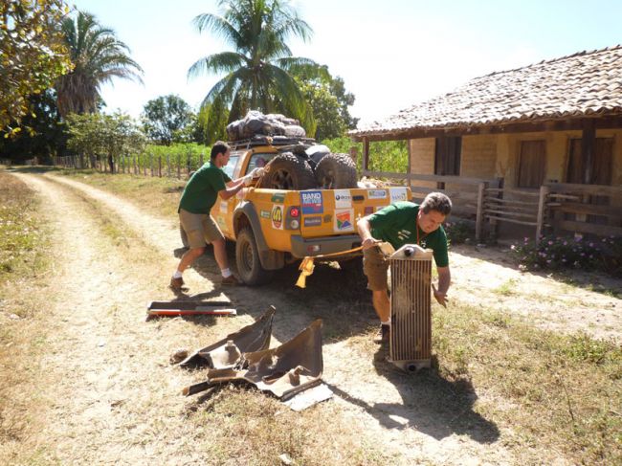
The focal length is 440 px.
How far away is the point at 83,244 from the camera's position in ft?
28.4

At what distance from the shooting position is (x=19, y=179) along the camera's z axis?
24125 mm

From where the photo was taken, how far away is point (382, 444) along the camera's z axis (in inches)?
110

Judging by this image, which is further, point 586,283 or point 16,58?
point 586,283

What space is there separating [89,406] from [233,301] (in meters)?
2.36

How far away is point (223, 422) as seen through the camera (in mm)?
2969

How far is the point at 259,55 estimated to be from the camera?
59.9 feet

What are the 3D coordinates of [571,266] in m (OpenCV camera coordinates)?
(4.53, 0.58, 7.59)

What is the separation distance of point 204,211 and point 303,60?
15092 mm

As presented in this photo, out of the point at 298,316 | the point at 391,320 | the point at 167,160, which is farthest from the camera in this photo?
the point at 167,160

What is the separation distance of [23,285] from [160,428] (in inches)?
162

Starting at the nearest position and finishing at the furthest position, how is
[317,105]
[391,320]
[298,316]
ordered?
[391,320] → [298,316] → [317,105]

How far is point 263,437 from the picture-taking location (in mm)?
2773

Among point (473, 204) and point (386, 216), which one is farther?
point (473, 204)

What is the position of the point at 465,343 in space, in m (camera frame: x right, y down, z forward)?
(1.48, 1.06, 4.19)

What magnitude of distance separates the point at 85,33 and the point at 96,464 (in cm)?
3826

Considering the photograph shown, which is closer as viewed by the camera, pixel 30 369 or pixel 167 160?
pixel 30 369

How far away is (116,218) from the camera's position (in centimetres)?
1173

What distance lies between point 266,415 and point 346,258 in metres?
2.79

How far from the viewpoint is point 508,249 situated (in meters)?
9.28

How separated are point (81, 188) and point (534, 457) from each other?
22.1 m

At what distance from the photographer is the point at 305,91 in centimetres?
3966

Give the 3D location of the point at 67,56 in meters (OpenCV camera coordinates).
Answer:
(-3.70, -2.67, 6.63)
